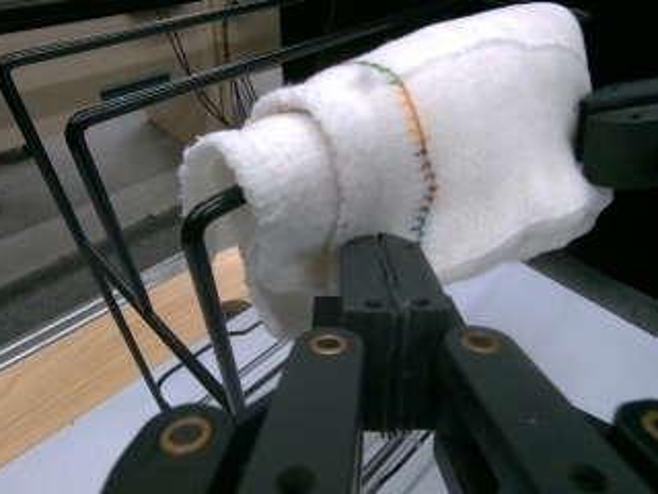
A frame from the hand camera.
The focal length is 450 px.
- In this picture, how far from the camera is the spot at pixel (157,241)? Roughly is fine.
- Somewhere near 54 inches.
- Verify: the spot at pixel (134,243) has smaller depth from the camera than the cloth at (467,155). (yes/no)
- no
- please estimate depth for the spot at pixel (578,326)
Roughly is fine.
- 16 inches, roughly.
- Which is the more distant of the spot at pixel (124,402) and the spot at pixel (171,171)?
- The spot at pixel (171,171) is further away.
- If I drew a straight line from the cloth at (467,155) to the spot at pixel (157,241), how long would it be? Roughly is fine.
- About 53 inches.
